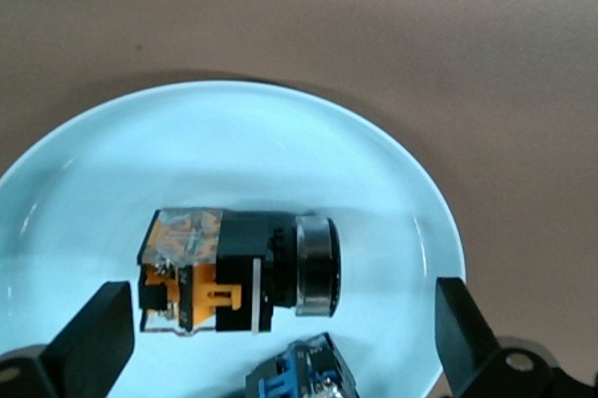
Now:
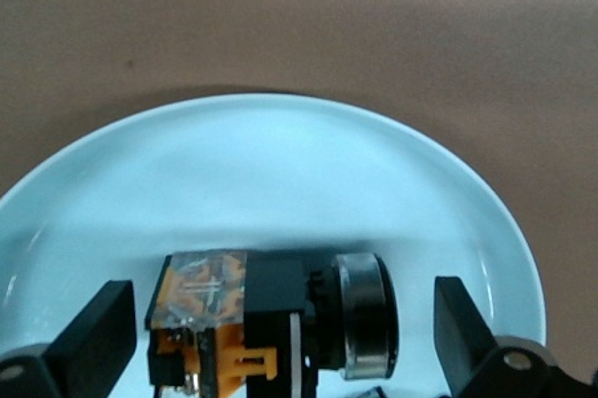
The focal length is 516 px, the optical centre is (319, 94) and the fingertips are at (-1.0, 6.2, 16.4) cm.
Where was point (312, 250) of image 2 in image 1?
[276, 212]
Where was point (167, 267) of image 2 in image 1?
[156, 219]
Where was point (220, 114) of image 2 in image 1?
[210, 95]
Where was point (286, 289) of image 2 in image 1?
[252, 241]
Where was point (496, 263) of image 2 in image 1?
[429, 236]
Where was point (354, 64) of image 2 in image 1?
[326, 63]
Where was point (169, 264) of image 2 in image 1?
[157, 217]
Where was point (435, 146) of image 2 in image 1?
[387, 138]
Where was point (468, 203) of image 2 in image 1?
[410, 186]
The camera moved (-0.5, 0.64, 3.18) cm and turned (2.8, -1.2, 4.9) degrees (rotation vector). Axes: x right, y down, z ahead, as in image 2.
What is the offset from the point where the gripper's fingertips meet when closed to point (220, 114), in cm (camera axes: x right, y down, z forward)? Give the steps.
Same point in image 1: (210, 95)
Lens distortion: small
Without the rotation = (210, 95) rotated by (-2.8, 1.2, -4.9) degrees = (223, 129)
Disparity in y = 129 - 114 = 15 px
Pixels from centre = 129 - 94 = 35 px
Depth = (focal length · move down - pixels from centre · move ahead) / disparity = (516 · 0.64 - 35 · 3.18) / 15 = (330.24 - 111.3) / 15 = 218.94 / 15 = 14.6 cm
Right of the camera = (x - centre x) · depth / focal length = (220 - 319) · 14.6 / 516 = -2.8 cm
Down from the camera = (y - centre y) · depth / focal length = (114 - 94) · 14.6 / 516 = 0.6 cm
Offset = (right, down, depth) - fingertips = (-2.8, 0.6, 14.6) - (-1.0, 6.2, 16.4) = (-1.8, -5.6, -1.8) cm
Would the fingertips close on that exact spot? no
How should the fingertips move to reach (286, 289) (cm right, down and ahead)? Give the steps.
Same point in image 1: (252, 241)
Lens distortion: small
Without the rotation = (252, 241) rotated by (-2.8, 1.2, -4.9) degrees = (276, 273)
Disparity in y = 273 - 289 = -16 px
Pixels from centre = 273 - 94 = 179 px
Depth = (focal length · move down - pixels from centre · move ahead) / disparity = (516 · 0.64 - 179 · 3.18) / (-16) = (330.24 - 569.22) / (-16) = -238.98 / (-16) = 14.9 cm
Right of the camera = (x - centre x) · depth / focal length = (286 - 319) · 14.9 / 516 = -1.0 cm
Down from the camera = (y - centre y) · depth / focal length = (289 - 94) · 14.9 / 516 = 5.6 cm
Offset = (right, down, depth) - fingertips = (-1.0, 5.6, 14.9) - (-1.0, 6.2, 16.4) = (0.0, -0.6, -1.5) cm
Would the fingertips close on that exact spot? yes
